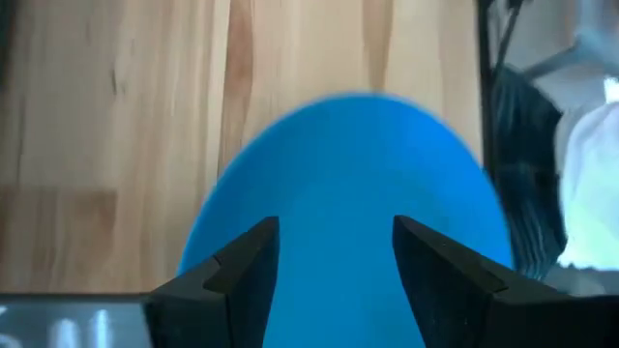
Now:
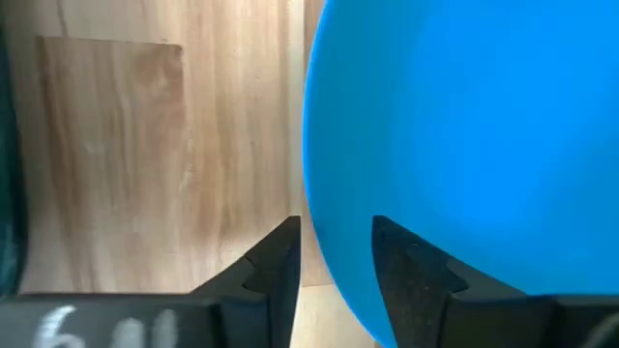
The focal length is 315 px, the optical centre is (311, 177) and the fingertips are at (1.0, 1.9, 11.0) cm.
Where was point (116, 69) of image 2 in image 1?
[57, 214]
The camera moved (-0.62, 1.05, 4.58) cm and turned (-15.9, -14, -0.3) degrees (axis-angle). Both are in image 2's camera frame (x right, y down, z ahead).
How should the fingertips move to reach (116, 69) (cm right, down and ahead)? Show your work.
Same point in image 1: (57, 214)
Lens distortion: small
Corrected for the turn = (57, 214) rotated by (15.9, 14, 0.3) degrees = (164, 126)
Shift in y = 126 - 69 = 57 px
Pixels from centre = 126 - 177 = -51 px
Depth = (focal length · move down - pixels from centre · move ahead) / shift = (315 · 1.05 - (-51) · 4.58) / 57 = (330.75 - (-233.58)) / 57 = 564.33 / 57 = 9.9 cm
Right of the camera = (x - centre x) · depth / focal length = (116 - 311) · 9.9 / 315 = -6.1 cm
Down from the camera = (y - centre y) · depth / focal length = (69 - 177) · 9.9 / 315 = -3.4 cm
From the fingertips = (right, down, depth) - fingertips = (-6.1, -3.4, 9.9) - (1.0, 1.9, 11.0) = (-7.1, -5.3, -1.1) cm
If I closed now, would that point be between the fingertips? no
